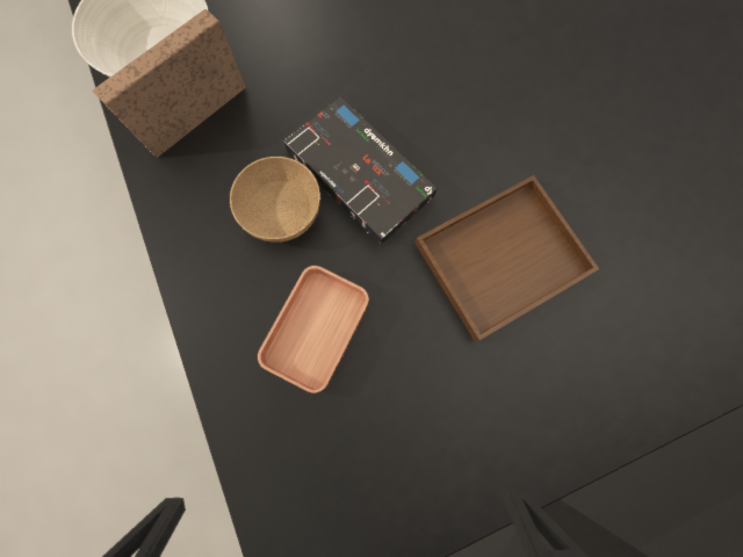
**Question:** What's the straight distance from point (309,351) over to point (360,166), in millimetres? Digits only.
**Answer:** 186

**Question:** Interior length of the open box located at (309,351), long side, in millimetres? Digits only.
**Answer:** 98

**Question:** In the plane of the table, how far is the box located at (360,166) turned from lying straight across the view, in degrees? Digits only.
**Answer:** 46

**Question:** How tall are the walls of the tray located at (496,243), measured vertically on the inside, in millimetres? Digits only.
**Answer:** 11

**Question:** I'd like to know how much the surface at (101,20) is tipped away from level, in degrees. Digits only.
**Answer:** 57

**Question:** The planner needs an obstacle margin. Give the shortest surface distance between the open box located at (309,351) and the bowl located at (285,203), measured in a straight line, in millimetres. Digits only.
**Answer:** 31

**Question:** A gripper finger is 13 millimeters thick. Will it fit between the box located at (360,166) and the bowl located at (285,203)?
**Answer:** No

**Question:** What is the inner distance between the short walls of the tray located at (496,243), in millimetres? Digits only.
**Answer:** 132

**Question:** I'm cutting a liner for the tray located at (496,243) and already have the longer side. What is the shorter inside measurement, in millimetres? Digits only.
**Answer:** 105

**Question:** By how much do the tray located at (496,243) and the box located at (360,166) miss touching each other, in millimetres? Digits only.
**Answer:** 21

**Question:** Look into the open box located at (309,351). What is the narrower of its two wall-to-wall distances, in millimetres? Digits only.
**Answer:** 62

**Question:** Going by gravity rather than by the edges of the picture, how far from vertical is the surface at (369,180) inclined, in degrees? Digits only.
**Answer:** 90

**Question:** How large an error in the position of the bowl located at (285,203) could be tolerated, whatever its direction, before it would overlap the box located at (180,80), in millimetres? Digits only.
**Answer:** 90

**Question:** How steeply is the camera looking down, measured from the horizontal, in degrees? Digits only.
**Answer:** 77

